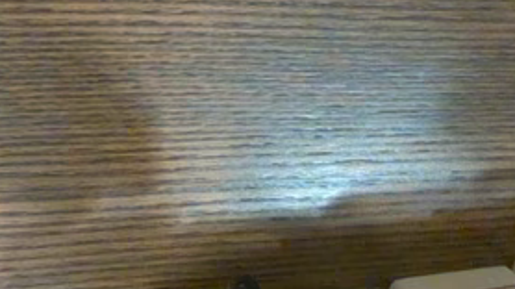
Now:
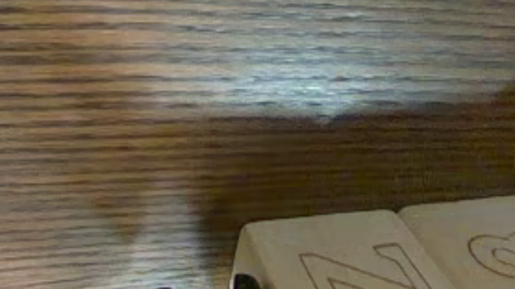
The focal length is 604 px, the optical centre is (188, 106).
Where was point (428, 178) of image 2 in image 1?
[296, 281]
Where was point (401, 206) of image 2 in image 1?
out of view
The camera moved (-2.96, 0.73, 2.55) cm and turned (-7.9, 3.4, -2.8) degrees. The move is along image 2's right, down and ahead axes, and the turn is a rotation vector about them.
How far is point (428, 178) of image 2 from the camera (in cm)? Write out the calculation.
Match in image 1: (296, 281)
Lens distortion: small
Without the rotation = (296, 281) rotated by (7.9, -3.4, 2.8) degrees = (250, 197)
Disparity in x = 250 - 428 = -178 px
Pixels from centre = 250 - 188 = 62 px
Depth = (focal length * move right - pixels from centre * move ahead) / disparity = (604 * (-2.96) - 62 * 2.55) / (-178) = (-1787.84 - 158.1) / (-178) = -1945.94 / (-178) = 10.9 cm
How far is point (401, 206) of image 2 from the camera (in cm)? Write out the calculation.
Match in image 1: out of view, so can't triangulate
Depth by eye: about 11.2 cm
